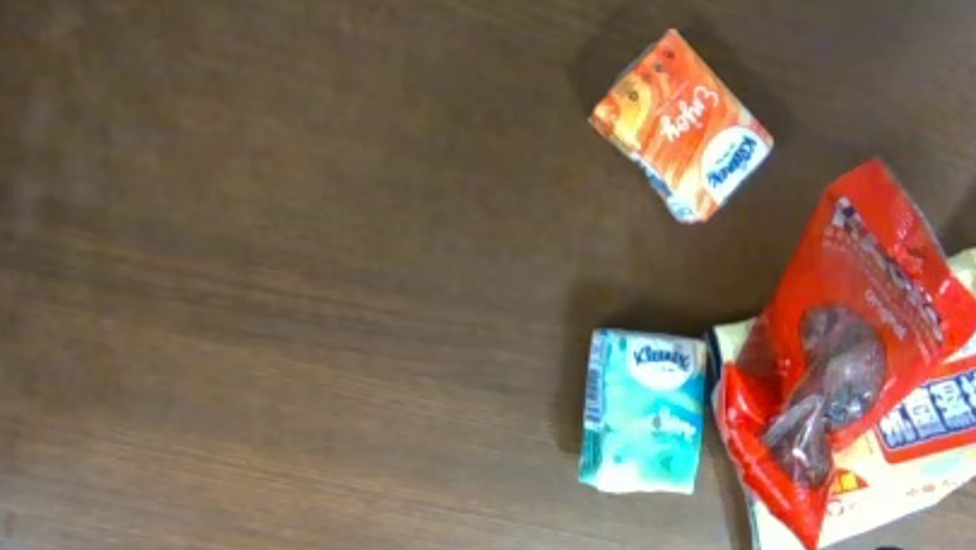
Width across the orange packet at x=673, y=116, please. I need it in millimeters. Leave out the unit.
74
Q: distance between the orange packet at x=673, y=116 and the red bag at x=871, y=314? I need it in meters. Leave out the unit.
0.126
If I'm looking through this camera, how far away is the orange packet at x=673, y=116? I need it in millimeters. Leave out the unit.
357
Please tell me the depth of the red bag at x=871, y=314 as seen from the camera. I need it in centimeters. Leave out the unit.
35.0
